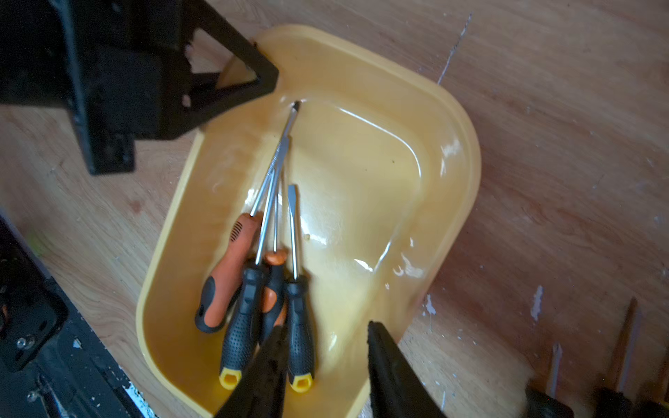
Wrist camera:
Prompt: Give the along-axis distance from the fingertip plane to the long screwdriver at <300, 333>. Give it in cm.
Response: 6.2 cm

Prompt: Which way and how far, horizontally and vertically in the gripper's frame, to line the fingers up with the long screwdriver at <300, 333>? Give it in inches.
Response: left: 0.9 in and down: 3.2 in

